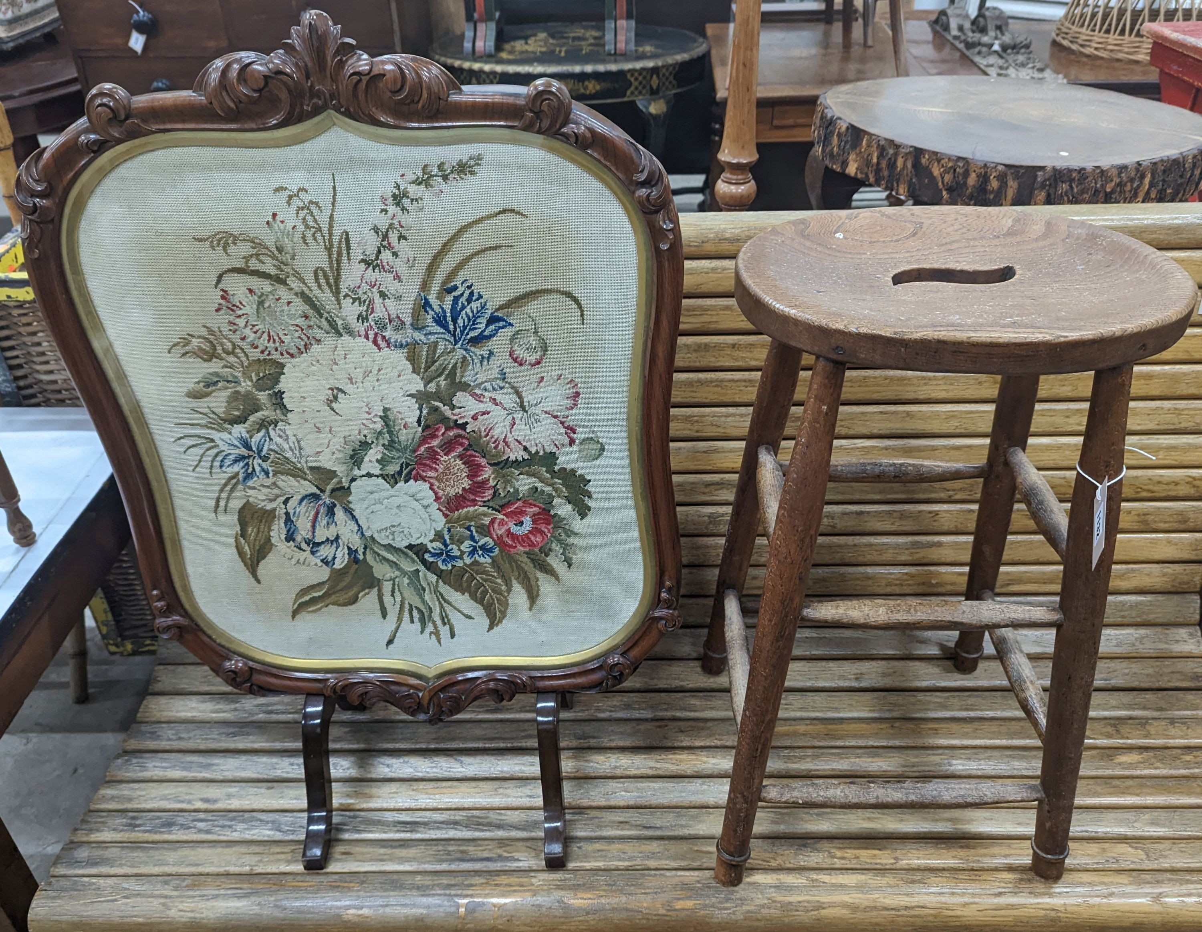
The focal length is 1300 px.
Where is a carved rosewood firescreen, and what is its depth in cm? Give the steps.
Position in the image: (378, 378)
Opposite edges: (203, 71), (558, 865)
Apparent size = √((558 - 203)² + (865 - 71)²) = 870 px
Real size ≈ 74.6 cm
Distance from the camera = focal length × real size / apparent size = 1300 × 74.6 / 870 = 111.5 cm
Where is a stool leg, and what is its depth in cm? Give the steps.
Position in the image: (779, 611)
Opposite edges: (725, 885), (829, 362)
Apparent size = √((829 - 725)² + (885 - 362)²) = 533 px
Real size ≈ 42.5 cm
Distance from the camera = focal length × real size / apparent size = 1300 × 42.5 / 533 = 103.7 cm
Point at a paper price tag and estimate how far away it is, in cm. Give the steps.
Position in the image: (1099, 523)
Opposite edges: (1095, 568), (1102, 482)
Apparent size = √((1102 - 1095)² + (568 - 482)²) = 86 px
Real size ≈ 6.7 cm
Distance from the camera = focal length × real size / apparent size = 1300 × 6.7 / 86 = 101.3 cm
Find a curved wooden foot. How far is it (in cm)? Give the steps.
Position in the image: (317, 779)
Opposite edges: (316, 695), (317, 870)
Apparent size = √((317 - 316)² + (870 - 695)²) = 175 px
Real size ≈ 16.6 cm
Distance from the camera = focal length × real size / apparent size = 1300 × 16.6 / 175 = 123.3 cm
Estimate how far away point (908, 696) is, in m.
1.38
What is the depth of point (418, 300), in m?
1.09
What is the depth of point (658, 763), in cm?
131.5
